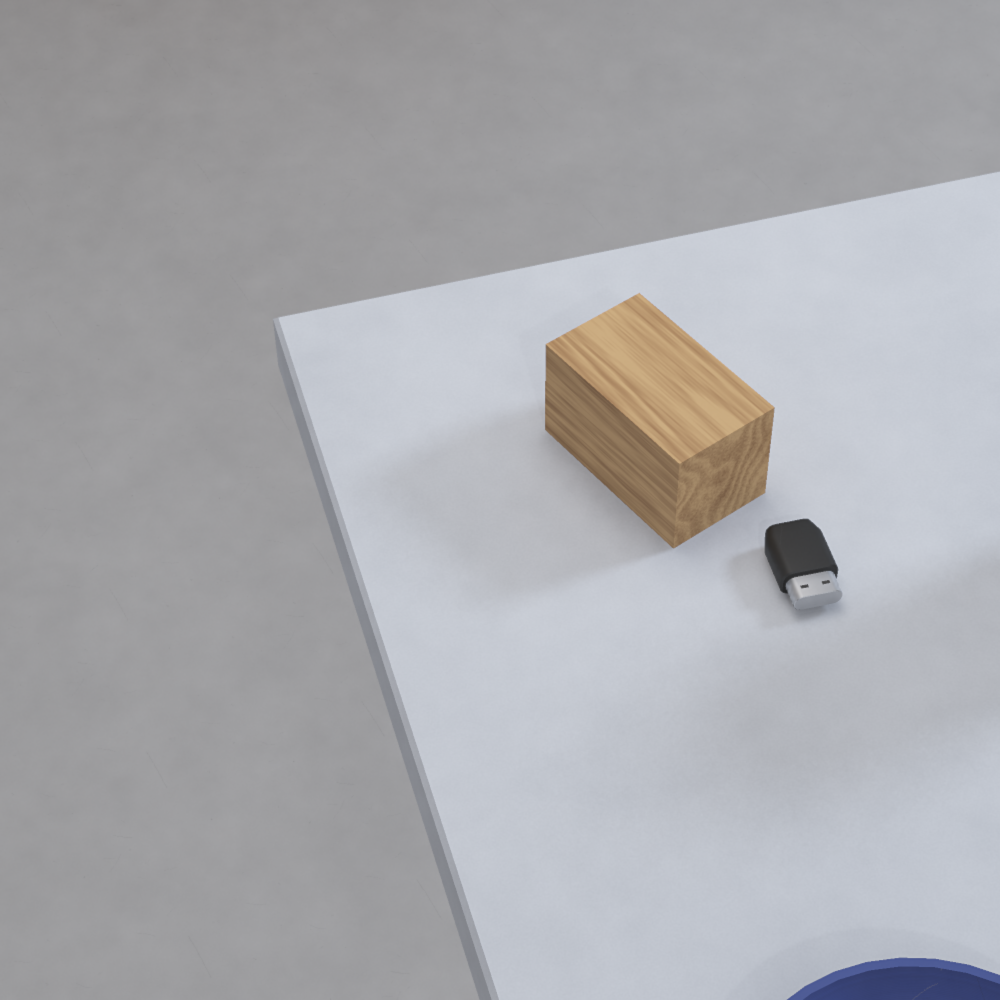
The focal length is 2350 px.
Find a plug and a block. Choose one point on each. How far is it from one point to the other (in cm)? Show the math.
Plug: pixel (802, 563), depth ≈ 83.2 cm
Block: pixel (657, 419), depth ≈ 83.3 cm
Difference across the image ≈ 7.2 cm
Depth difference = 83.3 - 83.2 = 0.1 cm
Distance = √(difference across the image² + depth difference²) = √(7.2² + 0.1²) = 7.2 cm
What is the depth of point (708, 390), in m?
0.843
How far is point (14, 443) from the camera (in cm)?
211.2
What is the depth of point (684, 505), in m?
0.839
